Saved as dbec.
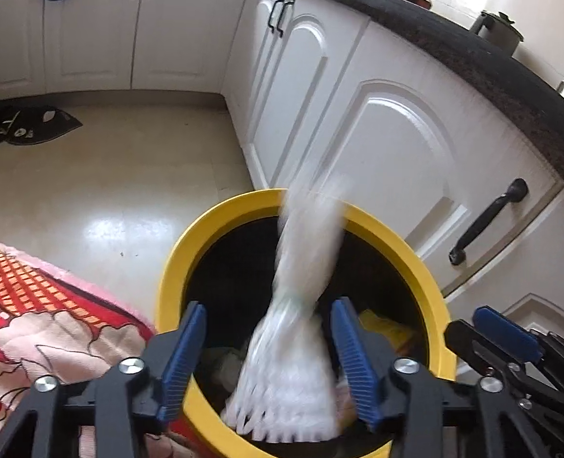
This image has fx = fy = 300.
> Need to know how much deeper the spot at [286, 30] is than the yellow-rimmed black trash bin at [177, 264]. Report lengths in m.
0.469 m
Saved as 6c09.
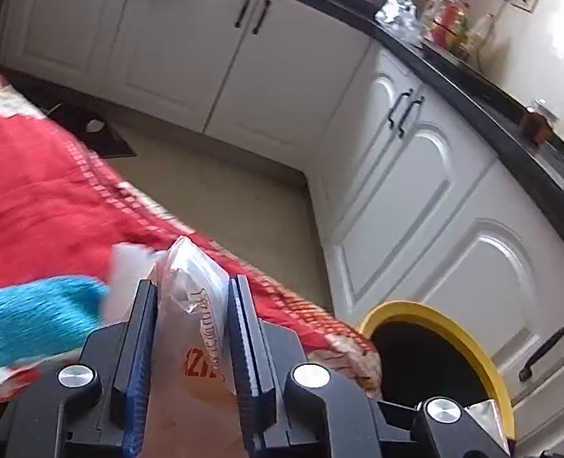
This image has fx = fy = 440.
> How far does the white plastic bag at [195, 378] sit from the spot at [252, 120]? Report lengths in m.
1.517 m
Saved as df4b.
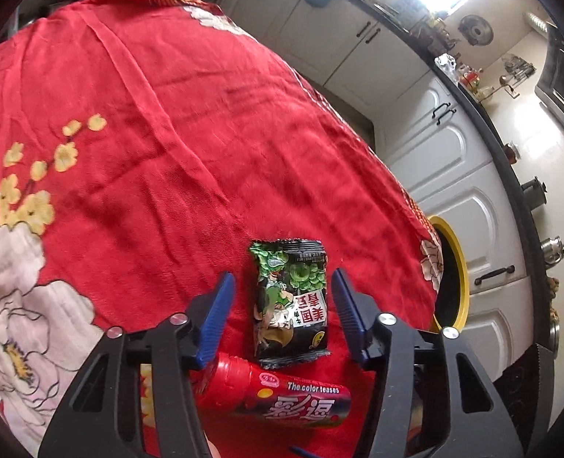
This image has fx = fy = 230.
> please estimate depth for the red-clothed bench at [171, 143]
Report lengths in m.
0.130 m
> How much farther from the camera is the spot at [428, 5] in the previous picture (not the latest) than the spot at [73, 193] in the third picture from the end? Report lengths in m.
0.812 m
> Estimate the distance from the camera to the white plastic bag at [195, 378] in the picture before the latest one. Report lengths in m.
0.104 m
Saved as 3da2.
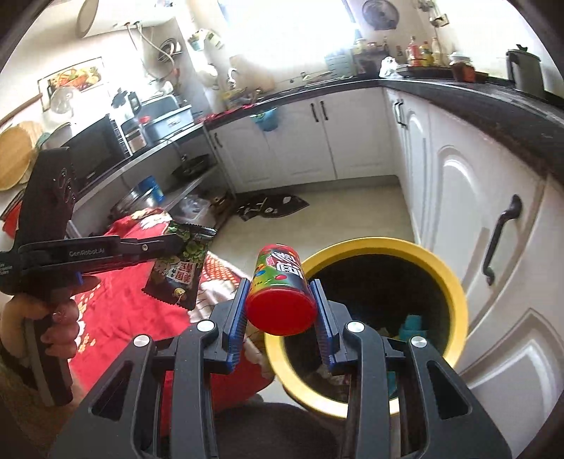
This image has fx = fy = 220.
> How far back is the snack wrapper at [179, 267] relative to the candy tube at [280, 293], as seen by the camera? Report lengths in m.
0.080 m
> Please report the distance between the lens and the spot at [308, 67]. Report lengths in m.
1.397 m
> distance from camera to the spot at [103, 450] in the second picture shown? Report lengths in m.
0.065 m
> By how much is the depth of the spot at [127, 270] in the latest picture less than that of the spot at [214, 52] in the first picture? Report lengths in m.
0.711 m
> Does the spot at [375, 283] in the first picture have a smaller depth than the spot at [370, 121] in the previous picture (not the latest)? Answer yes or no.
yes
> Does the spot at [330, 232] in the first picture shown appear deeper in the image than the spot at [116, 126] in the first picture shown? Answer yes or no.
no
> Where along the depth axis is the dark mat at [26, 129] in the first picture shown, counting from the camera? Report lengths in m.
0.871 m
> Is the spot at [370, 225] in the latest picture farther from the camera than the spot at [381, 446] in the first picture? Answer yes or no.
yes
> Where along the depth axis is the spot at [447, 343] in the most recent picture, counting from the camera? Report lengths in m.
0.174 m
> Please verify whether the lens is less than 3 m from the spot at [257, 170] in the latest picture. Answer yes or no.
yes
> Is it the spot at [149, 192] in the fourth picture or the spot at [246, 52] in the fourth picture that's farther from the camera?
the spot at [246, 52] in the fourth picture
